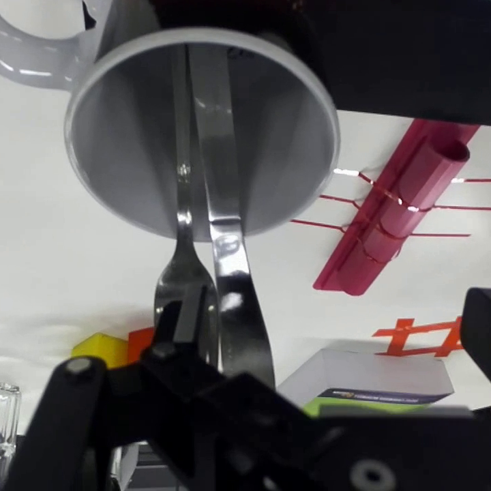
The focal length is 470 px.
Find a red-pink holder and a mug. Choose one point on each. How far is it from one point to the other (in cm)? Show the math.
Red-pink holder: pixel (392, 211), depth ≈ 31.4 cm
Mug: pixel (112, 136), depth ≈ 16.6 cm
Offset in the image plane ≈ 14.8 cm
Depth offset = 31.4 - 16.6 = 14.8 cm
Total distance = sqrt(offset in the image plane^2 + depth offset^2) = sqrt(14.8^2 + 14.8^2) = 20.9 cm
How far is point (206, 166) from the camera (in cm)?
17.4
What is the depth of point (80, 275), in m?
0.38
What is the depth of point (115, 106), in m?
0.17
